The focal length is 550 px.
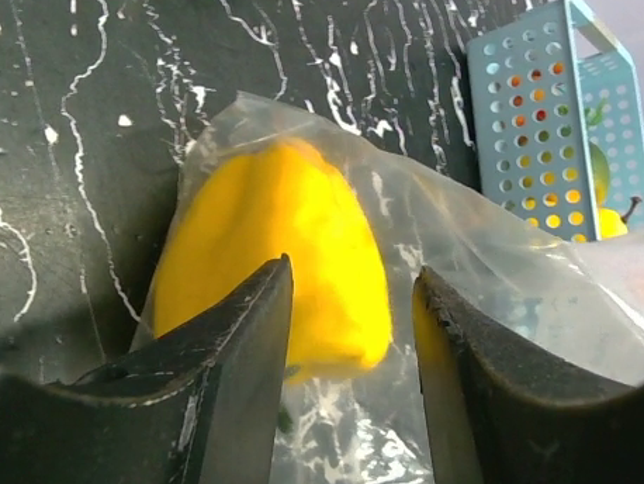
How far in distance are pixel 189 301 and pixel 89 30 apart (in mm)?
101

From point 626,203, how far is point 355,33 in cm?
34.9

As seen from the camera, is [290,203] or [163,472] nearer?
[163,472]

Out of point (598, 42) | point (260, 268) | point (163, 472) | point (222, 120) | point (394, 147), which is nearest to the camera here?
point (163, 472)

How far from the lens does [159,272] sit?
0.18m

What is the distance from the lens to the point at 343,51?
0.30 m

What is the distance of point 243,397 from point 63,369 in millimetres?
106

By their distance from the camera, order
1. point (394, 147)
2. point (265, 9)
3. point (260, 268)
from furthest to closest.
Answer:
point (394, 147), point (265, 9), point (260, 268)

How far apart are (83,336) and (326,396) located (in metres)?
0.12

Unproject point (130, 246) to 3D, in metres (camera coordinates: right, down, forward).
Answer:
(-0.066, 0.001, 0.195)

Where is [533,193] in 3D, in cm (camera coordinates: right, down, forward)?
(14.6, -3.3, 37.0)

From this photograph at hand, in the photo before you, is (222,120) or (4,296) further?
(222,120)

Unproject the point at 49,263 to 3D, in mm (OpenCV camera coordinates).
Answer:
(-83, 7, 174)

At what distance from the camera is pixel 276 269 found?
5.48 inches

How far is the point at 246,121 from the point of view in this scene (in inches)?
9.26

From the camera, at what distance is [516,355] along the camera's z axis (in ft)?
0.28

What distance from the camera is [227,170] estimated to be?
18.8cm

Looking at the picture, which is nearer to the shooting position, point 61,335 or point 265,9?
point 61,335

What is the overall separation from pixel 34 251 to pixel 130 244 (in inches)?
1.23

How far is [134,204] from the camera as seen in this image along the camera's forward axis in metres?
0.20

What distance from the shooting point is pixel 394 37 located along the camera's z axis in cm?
33.9

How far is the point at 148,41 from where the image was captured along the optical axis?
207 mm

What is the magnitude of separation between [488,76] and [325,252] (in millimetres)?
285
